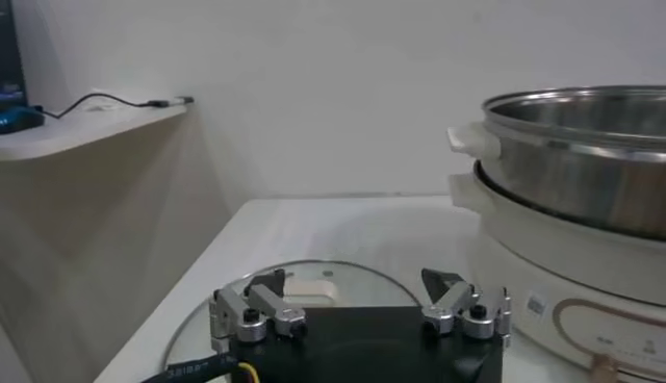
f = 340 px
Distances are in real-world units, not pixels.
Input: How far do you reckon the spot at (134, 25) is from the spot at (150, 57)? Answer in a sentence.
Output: The segment joining the spot at (134, 25) and the spot at (150, 57) has a length of 6.1 centimetres.
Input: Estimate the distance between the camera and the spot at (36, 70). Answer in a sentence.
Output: The image puts the spot at (36, 70) at a depth of 70.0 centimetres.
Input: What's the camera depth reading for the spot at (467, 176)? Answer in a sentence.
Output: From the lens, the spot at (467, 176) is about 39.4 centimetres away.
